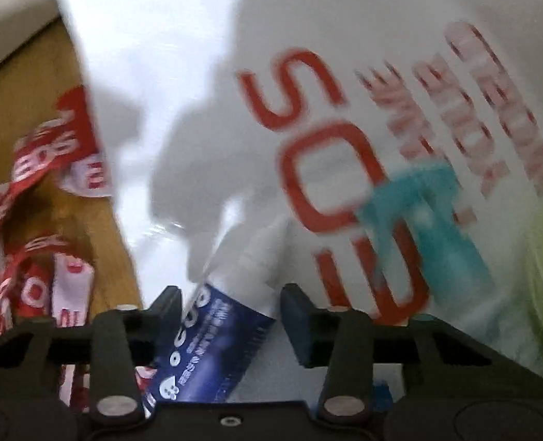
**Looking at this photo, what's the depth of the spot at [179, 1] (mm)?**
223

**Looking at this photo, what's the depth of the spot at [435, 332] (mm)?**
85

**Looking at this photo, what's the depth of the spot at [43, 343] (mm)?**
71

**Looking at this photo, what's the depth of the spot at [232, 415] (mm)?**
58

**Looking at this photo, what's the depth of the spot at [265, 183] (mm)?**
202

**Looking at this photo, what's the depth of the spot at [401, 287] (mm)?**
178

